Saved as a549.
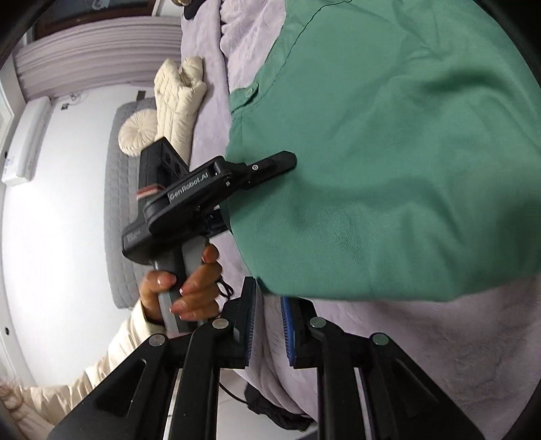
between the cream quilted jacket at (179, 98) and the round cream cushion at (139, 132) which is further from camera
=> the round cream cushion
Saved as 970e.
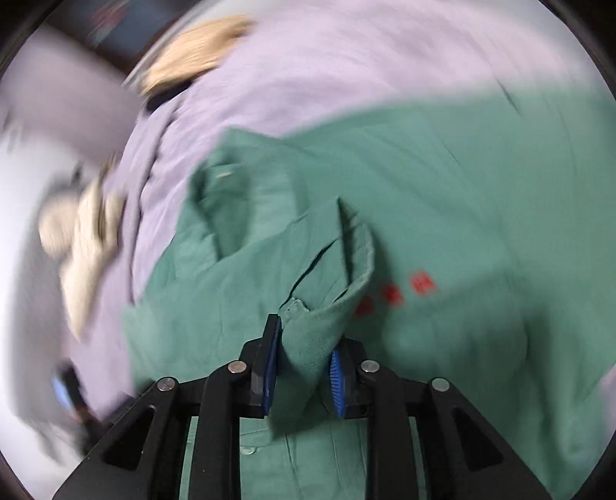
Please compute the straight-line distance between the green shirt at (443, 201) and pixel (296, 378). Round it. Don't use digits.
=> five inches
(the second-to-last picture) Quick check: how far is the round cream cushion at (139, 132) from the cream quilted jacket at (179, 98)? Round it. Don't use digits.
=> forty-two inches
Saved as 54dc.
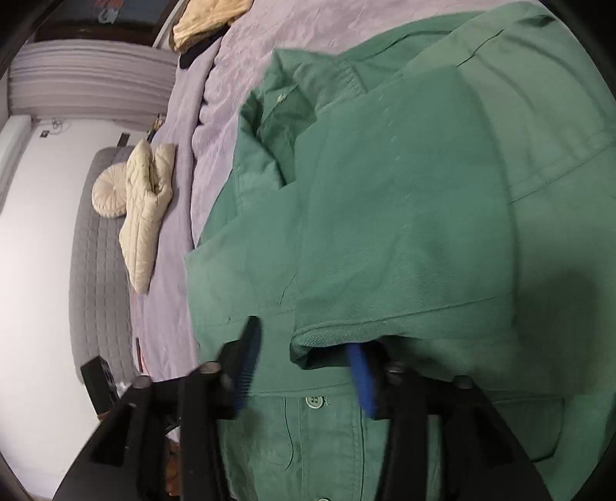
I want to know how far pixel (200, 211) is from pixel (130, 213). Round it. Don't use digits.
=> eight inches
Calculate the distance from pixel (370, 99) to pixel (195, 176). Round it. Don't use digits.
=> thirteen inches
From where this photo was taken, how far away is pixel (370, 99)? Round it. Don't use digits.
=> four inches
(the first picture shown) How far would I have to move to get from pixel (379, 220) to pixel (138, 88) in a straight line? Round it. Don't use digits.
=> ninety inches
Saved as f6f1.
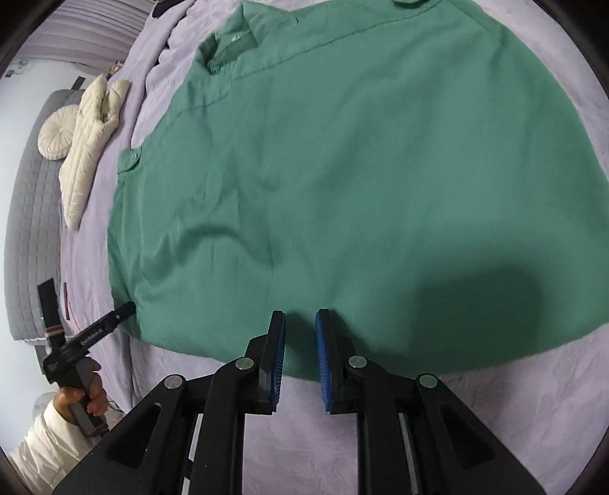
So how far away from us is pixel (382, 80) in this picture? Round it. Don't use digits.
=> four inches
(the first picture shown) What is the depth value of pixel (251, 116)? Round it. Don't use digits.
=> nine inches
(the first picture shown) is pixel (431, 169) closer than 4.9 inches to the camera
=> yes
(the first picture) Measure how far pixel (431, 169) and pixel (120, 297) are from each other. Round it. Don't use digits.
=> sixty inches
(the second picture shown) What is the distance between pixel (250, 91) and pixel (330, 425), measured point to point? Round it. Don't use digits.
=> thirteen inches
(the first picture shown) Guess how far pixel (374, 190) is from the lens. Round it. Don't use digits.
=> four inches
